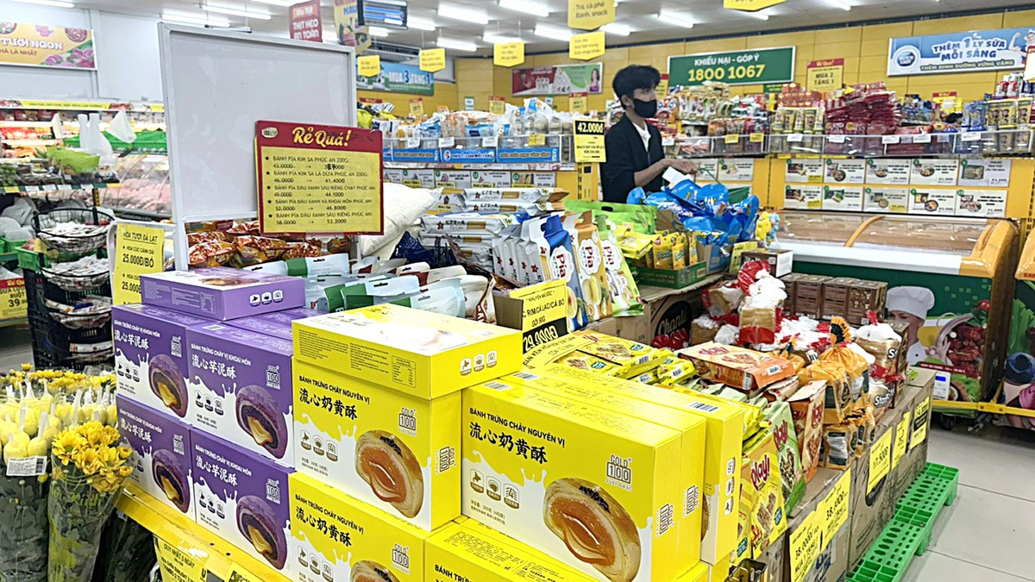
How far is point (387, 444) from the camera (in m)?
1.286
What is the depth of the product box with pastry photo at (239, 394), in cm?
152.0
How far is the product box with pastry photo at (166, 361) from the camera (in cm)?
175.2
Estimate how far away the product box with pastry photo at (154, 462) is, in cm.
177.8
